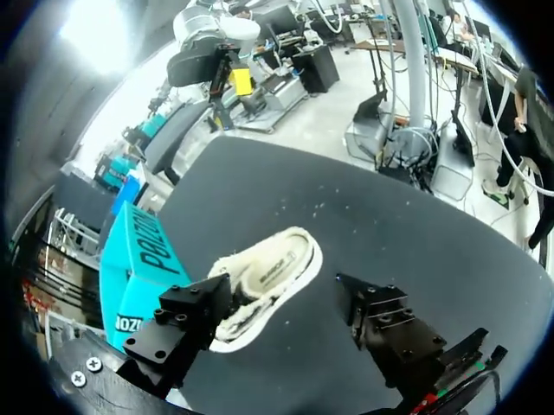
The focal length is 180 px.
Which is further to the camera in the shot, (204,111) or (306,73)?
(306,73)

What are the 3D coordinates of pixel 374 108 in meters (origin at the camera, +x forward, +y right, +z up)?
(0.855, 0.544, 0.616)

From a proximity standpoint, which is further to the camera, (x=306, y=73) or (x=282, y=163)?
(x=306, y=73)

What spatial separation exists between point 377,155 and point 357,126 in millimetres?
205

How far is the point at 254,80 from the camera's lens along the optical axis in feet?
6.24

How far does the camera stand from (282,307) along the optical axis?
25.8 centimetres

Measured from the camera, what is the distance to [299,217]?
31.9cm

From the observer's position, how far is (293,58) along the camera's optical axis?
4.989 ft

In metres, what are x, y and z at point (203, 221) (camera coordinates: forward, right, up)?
(0.433, -0.198, -0.023)

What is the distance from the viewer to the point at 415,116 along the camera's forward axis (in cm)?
65.3

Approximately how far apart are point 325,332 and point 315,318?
27 mm

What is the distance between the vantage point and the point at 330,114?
1.57 m

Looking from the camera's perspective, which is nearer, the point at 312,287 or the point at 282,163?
the point at 312,287

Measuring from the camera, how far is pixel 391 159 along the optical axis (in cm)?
87.1

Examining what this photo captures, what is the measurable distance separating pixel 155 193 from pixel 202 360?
123.5 cm

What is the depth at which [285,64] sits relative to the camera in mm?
1815

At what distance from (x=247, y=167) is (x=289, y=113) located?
1.73 m
